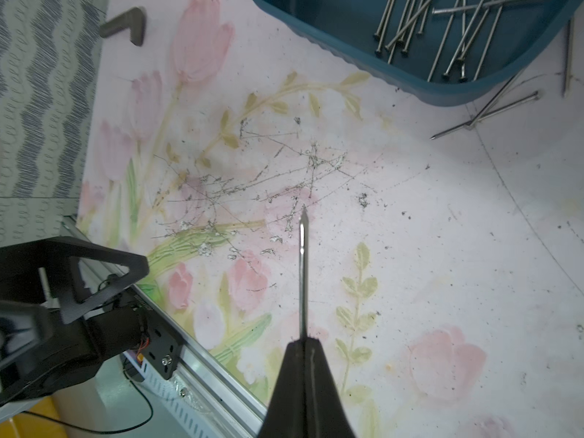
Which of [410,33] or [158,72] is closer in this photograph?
[410,33]

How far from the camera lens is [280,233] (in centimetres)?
28.9

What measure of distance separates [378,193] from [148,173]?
0.358 meters

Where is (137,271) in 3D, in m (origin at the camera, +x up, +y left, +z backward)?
(-0.040, 0.128, -0.210)

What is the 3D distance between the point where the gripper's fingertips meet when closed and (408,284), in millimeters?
167

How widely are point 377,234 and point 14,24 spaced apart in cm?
61.5

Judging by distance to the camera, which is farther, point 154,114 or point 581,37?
point 154,114

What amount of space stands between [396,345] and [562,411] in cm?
11.8

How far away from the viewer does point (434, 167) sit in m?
0.211

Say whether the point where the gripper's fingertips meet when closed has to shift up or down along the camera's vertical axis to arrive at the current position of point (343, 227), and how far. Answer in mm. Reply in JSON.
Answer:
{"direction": "up", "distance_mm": 41}

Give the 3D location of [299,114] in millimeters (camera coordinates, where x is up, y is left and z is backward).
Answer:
(109, -9, -270)

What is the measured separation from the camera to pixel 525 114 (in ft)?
0.588

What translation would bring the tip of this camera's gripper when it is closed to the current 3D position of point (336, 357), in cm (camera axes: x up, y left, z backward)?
(-8.9, -4.4, -16.8)

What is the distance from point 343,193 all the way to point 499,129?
136mm

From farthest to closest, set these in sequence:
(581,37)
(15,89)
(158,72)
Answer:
(15,89) > (158,72) > (581,37)

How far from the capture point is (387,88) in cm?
22.6

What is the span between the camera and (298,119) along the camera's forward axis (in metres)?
0.271

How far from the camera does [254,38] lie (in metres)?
0.293

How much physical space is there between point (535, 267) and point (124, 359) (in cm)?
57.9

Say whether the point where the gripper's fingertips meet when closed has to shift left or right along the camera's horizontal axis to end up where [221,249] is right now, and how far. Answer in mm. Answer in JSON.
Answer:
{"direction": "left", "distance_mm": 99}

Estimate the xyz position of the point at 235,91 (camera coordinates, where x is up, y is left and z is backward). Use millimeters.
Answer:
(150, 71, -310)

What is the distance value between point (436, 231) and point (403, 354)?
113mm

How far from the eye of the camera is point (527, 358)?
0.187 metres

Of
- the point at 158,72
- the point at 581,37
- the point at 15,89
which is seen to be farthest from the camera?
the point at 15,89

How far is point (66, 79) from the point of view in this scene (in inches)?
18.34

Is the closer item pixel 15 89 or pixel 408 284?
pixel 408 284

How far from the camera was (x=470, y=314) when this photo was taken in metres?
0.204
